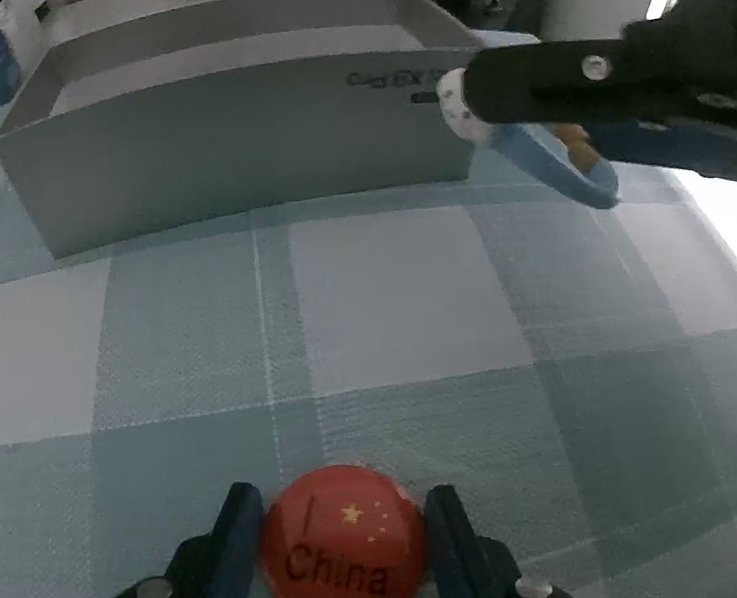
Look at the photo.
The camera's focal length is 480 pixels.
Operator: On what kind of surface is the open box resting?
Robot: It is resting on a surface covered with a checked cloth in blue-green and pale tones.
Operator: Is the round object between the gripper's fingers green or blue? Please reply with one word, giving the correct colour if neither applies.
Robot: Red
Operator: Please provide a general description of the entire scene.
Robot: A gripper with two dark fingers holds a round red object bearing yellow stars and the word "China" above a checked cloth. Behind it stands an open grey box with dark printing on its side. At the upper right, a black mechanical part extends into view near a light blue curved band.
Operator: Guess how far the spot at (302, 419) is from the lens. Answer in a sentence.
Robot: The z-distance from the camera to the spot at (302, 419) is 5.2 inches.
Operator: How far apart are the spot at (652, 522) and the table at (419, 349) in real space, point to point? Reply in plain English.
Robot: Straight-line distance, the spot at (652, 522) to the table at (419, 349): 3.7 inches.
